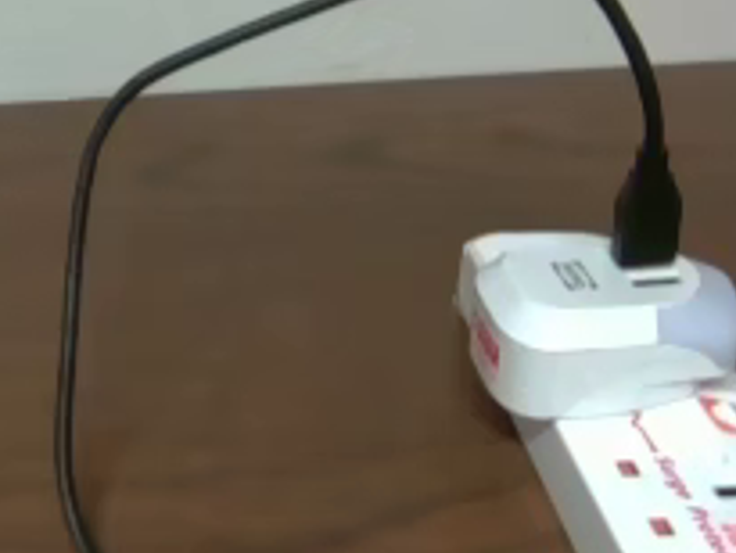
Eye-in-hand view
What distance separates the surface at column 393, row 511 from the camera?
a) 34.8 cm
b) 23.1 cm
a
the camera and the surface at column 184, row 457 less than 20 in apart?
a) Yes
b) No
a
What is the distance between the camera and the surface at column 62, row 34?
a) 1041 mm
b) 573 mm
b
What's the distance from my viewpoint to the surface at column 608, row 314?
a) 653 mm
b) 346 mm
b
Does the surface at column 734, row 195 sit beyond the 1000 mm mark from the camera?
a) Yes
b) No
b
